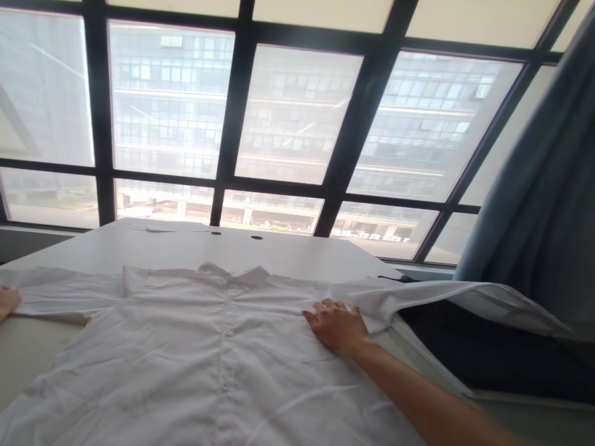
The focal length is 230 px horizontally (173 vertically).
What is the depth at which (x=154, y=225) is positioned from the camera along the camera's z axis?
3.102 ft

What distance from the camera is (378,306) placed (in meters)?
0.59

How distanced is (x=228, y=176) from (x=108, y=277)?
3.877 feet

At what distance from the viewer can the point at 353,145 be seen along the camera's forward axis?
166.1 cm

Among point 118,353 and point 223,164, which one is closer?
point 118,353

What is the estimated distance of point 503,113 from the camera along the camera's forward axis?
198.6cm

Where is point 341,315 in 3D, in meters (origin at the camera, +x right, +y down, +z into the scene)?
(0.075, 0.228, 0.453)

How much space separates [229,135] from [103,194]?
106.8 centimetres

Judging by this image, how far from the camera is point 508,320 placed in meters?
0.59

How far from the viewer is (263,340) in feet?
1.29

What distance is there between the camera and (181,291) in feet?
1.54

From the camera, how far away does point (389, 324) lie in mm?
555

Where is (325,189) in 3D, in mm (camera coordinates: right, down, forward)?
(171, -304, 1687)

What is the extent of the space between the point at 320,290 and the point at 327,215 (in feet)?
4.09

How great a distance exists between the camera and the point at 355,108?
160.5 cm

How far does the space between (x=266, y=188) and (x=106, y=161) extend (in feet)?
3.62

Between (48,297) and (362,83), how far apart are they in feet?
6.68

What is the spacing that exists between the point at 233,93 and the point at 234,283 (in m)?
1.52

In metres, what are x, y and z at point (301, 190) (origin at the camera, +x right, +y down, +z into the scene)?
(0.009, -0.298, 1.638)
